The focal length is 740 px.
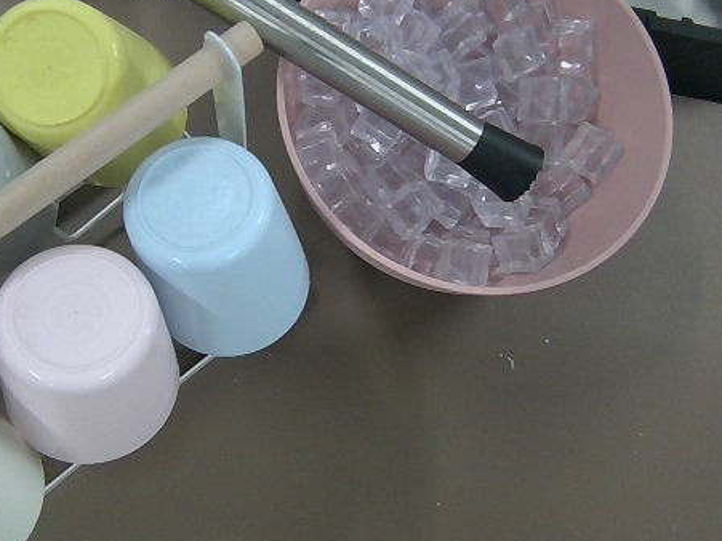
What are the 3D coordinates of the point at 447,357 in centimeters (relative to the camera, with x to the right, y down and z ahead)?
(5.0, 5.1, 43.8)

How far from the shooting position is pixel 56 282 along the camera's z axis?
0.257 metres

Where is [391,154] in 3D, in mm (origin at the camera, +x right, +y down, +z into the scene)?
(16, -62, 403)

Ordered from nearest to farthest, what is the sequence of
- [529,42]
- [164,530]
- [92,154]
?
[92,154] < [164,530] < [529,42]

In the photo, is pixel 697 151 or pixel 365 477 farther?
pixel 697 151

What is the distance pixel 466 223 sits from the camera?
1.351ft

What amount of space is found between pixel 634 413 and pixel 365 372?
0.526 ft

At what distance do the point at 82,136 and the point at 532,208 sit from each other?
24.8 cm

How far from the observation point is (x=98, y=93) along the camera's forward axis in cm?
27.6

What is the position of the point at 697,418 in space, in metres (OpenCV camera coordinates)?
(0.198, 0.087, 0.453)

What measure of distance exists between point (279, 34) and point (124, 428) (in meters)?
0.185

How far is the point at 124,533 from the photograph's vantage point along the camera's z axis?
0.389 m

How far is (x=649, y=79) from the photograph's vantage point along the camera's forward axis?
396 mm

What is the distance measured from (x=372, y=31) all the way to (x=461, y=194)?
0.099 meters

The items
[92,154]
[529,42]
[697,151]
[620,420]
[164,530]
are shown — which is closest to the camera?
[92,154]

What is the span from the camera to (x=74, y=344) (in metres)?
0.252

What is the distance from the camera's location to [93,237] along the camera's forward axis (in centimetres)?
42.0

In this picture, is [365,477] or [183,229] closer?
[183,229]

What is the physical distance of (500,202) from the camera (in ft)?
1.353

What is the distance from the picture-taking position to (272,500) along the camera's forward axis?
40.5 cm

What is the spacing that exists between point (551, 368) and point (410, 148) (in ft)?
0.512

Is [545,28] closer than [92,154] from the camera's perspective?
No

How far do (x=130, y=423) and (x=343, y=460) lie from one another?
0.157m
